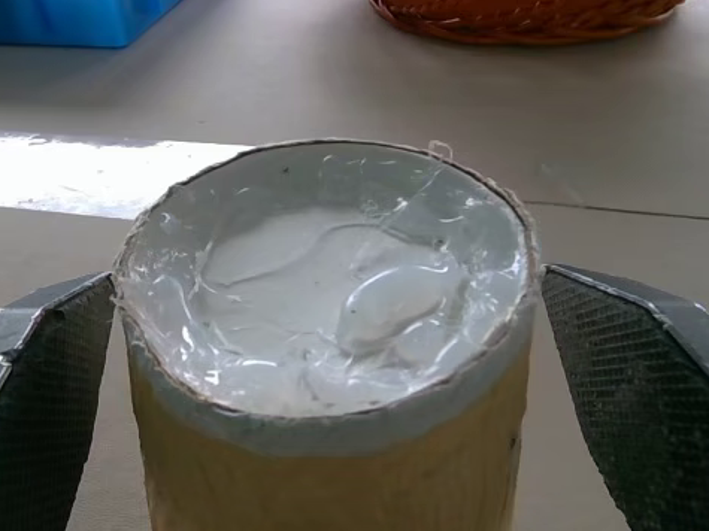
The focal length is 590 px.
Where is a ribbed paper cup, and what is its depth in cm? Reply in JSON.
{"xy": [396, 491], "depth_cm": 6.4}
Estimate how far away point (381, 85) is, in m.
0.268
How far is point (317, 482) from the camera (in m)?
0.063
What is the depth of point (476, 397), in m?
0.064
